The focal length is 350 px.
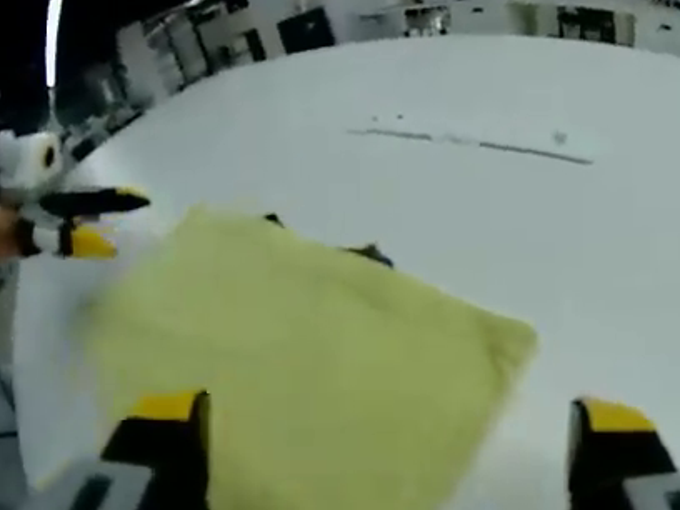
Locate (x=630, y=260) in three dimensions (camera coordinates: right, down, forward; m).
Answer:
(0.188, 0.007, 0.172)

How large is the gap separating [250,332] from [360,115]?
0.362 meters

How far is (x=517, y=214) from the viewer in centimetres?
23.9

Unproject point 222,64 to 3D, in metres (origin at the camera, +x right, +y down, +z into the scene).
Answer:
(-2.153, -3.262, 5.239)

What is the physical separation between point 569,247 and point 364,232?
0.512 ft

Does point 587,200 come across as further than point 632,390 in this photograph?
Yes

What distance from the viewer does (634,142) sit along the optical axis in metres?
0.249

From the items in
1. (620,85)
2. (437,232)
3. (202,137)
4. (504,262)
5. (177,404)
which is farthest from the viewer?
(202,137)

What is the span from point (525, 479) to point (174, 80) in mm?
6469

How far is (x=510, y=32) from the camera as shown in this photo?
1668 mm

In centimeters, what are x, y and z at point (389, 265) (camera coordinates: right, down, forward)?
(3.4, 0.8, 23.9)

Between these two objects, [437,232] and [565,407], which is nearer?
[565,407]

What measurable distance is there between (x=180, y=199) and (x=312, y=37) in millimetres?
2475

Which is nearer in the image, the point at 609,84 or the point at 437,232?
the point at 437,232

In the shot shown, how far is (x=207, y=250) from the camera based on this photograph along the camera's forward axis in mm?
323

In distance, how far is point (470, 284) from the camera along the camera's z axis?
21.0cm

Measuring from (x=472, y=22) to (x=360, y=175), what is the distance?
7.070ft

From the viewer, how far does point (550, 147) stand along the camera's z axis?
0.937 ft

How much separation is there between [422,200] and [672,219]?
213 mm

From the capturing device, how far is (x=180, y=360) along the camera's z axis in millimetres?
240

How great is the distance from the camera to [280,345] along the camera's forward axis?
0.715 feet

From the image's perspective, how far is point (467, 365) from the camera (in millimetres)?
167

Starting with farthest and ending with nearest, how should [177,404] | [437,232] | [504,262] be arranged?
[437,232], [504,262], [177,404]
